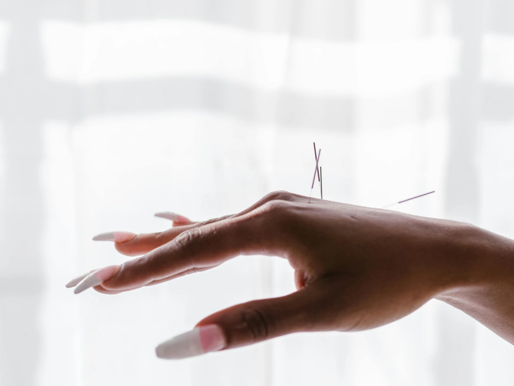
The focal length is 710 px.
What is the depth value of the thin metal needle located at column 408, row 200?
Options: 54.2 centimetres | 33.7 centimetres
33.7 centimetres
